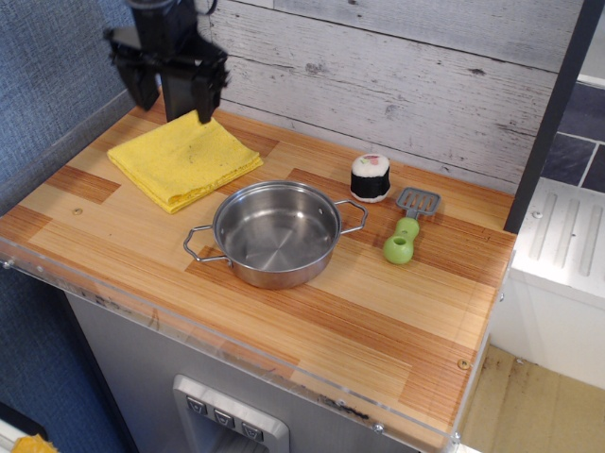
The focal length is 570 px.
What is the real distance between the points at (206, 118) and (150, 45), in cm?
7.3
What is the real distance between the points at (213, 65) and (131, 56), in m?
0.070
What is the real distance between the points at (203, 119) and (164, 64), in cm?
5.3
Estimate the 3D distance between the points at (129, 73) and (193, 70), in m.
0.052
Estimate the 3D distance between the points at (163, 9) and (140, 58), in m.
0.071
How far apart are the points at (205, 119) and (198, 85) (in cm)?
3.8
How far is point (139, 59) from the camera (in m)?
0.459
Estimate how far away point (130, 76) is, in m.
0.462
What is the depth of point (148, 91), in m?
0.491
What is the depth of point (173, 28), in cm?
42.1
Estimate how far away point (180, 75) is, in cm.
45.7
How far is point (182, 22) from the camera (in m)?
0.433
